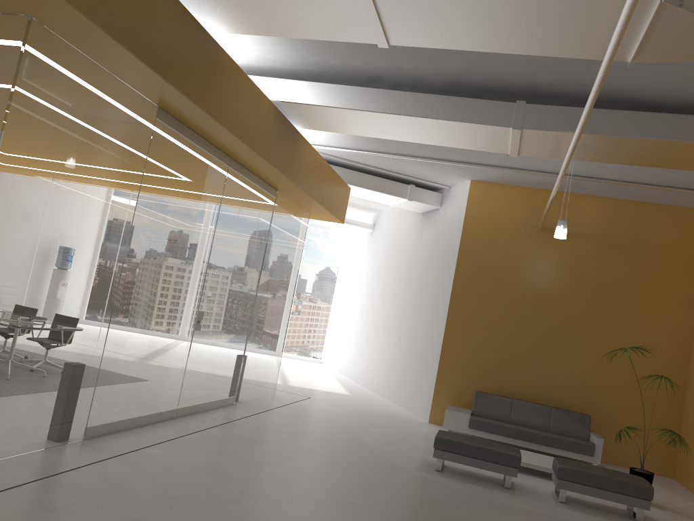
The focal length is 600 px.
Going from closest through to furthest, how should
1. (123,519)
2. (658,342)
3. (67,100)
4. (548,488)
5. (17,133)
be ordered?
1. (123,519)
2. (17,133)
3. (67,100)
4. (548,488)
5. (658,342)

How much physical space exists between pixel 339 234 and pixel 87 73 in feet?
46.1

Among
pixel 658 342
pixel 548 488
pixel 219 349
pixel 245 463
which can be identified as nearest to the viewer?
pixel 245 463

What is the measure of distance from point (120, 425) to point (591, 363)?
25.2ft

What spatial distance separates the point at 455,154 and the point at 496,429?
14.5ft

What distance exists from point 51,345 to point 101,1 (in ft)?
9.08

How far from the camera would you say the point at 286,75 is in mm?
7791

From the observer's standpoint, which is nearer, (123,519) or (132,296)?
(123,519)

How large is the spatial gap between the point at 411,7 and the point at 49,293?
374 cm

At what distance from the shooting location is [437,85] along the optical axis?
7.18m

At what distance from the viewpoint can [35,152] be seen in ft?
14.9

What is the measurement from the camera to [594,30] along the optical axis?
15.1ft

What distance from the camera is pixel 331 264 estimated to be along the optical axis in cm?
1871

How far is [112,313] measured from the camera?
577 cm

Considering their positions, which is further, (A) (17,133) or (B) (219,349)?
(B) (219,349)

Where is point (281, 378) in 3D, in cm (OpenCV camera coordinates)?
(-141, 256, 1300)

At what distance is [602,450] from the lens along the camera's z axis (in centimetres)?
912

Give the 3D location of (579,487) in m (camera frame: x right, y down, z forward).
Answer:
(2.60, 2.54, 6.72)

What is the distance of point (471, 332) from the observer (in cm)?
1080

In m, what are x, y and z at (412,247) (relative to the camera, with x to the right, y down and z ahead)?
(1.45, -0.29, 13.29)

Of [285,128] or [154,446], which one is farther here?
[285,128]

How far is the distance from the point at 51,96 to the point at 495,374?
8392 mm

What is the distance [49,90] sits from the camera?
4.58 meters
